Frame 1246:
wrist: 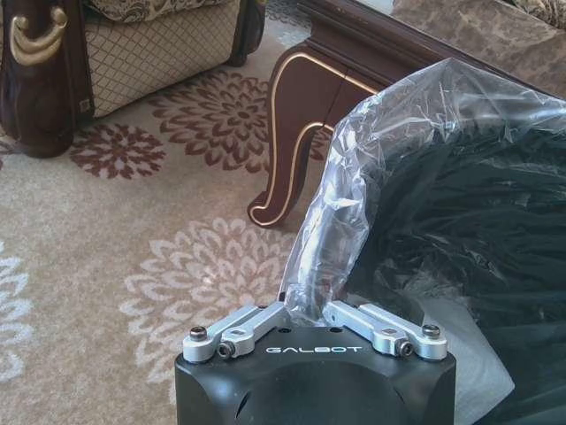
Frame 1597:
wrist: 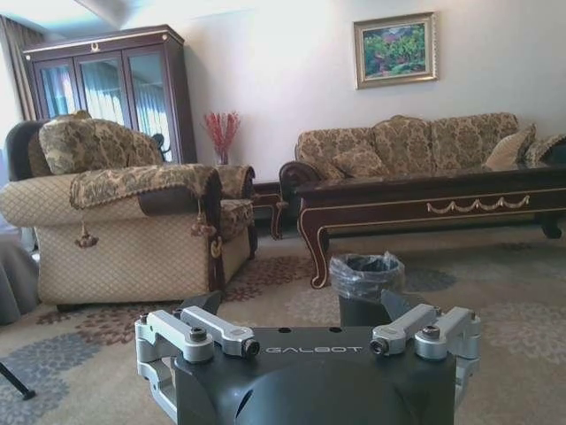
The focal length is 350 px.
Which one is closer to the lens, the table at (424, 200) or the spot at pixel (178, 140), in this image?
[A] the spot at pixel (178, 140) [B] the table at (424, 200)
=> B
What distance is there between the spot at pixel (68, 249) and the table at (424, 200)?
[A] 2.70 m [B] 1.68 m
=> B
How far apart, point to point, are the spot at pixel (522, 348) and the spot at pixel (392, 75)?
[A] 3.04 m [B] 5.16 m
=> A
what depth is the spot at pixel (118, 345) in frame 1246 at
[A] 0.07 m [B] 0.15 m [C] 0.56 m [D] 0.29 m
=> C
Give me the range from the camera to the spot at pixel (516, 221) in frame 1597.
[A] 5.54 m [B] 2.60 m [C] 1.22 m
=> B
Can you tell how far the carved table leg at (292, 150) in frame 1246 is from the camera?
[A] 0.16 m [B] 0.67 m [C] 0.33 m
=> B
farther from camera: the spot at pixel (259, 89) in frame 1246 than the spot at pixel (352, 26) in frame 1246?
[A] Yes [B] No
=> A
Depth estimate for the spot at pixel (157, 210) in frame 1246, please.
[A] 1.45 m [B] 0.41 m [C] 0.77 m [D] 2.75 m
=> C
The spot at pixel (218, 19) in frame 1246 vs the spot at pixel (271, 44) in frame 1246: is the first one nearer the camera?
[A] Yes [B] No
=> A
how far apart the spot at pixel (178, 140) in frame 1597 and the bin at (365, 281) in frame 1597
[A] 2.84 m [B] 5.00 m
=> A
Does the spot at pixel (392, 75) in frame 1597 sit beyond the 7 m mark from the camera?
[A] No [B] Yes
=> A
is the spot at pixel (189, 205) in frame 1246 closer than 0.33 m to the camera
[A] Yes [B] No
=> B
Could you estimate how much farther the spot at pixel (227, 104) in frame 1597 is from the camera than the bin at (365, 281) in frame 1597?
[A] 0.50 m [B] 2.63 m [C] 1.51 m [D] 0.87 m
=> B
